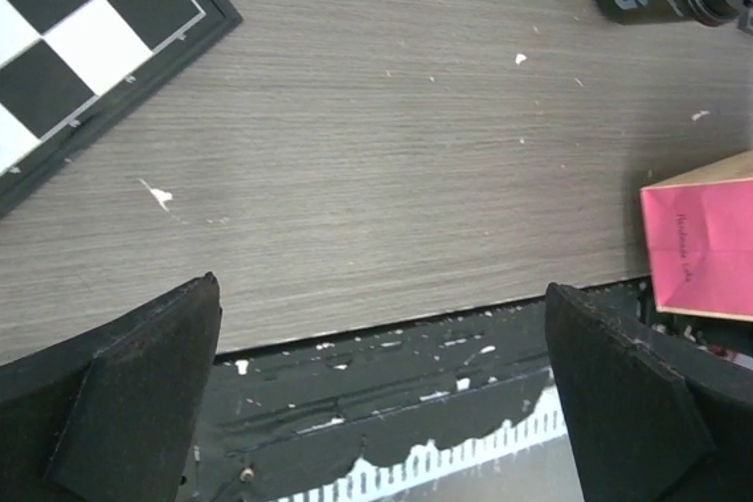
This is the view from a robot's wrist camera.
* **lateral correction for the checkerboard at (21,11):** left
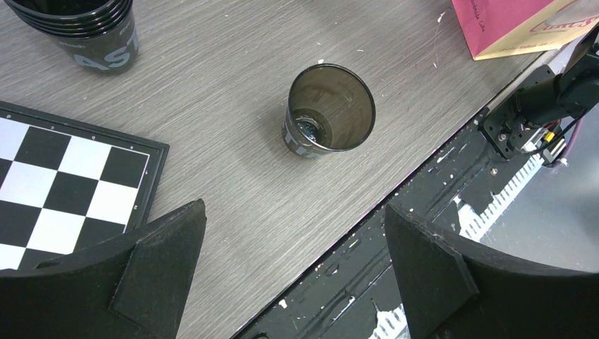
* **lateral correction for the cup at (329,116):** right
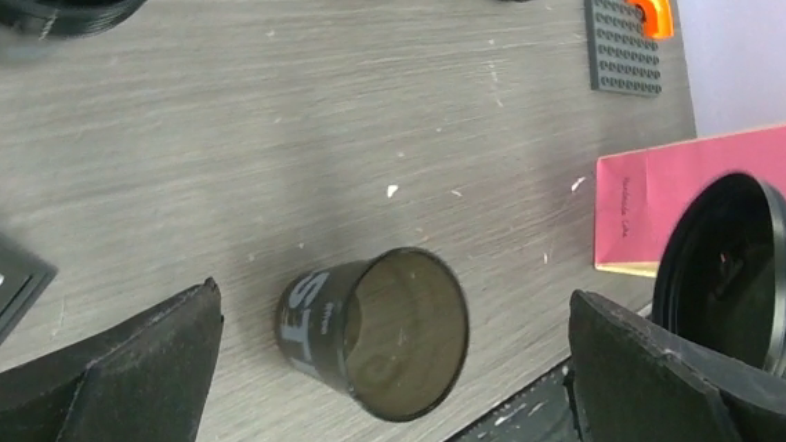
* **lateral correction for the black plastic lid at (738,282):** right
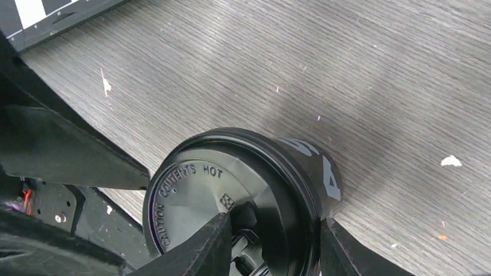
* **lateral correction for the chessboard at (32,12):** left
